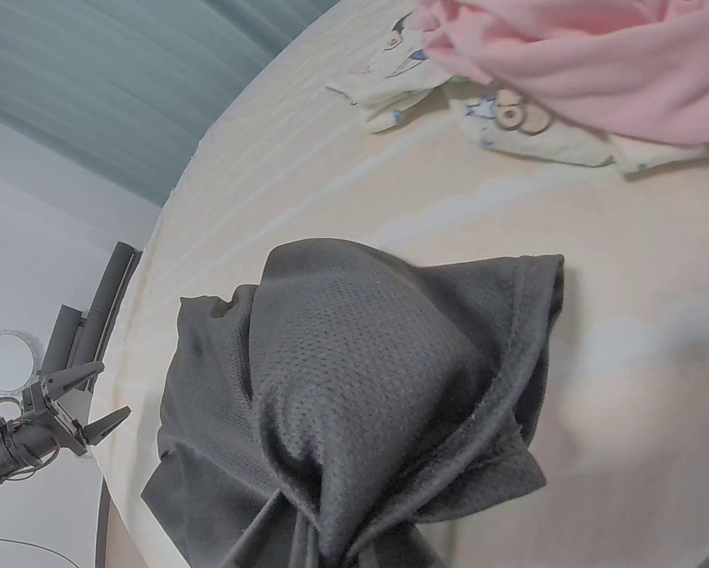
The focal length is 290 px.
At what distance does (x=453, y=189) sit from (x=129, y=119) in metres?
2.22

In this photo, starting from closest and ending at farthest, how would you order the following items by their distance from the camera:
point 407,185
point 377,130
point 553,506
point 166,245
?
point 553,506
point 407,185
point 377,130
point 166,245

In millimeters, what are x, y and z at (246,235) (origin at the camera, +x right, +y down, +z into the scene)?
(-117, -54, 303)

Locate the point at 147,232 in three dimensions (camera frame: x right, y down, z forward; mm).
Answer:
(-1740, -483, 2126)

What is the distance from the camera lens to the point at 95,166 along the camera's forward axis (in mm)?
1755

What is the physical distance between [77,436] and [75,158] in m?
2.67

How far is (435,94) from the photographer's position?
19.3 centimetres

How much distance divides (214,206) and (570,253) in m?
0.49

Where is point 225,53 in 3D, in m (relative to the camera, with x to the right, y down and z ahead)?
(-0.599, -1.161, 1.168)

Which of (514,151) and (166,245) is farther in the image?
(166,245)

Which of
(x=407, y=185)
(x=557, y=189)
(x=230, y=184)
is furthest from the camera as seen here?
(x=230, y=184)

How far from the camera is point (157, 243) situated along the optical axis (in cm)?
79.3

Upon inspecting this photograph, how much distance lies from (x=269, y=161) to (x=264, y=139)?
0.10 meters

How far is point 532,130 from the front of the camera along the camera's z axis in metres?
0.11

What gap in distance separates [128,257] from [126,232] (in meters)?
0.23

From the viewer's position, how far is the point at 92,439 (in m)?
0.24

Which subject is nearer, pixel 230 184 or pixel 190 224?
pixel 230 184

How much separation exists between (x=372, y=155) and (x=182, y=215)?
630 millimetres

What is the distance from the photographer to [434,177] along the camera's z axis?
6.32 inches

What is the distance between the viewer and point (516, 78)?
0.320ft

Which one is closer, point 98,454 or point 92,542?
point 98,454

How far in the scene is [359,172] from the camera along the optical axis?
211mm

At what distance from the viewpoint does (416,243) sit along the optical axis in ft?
0.49
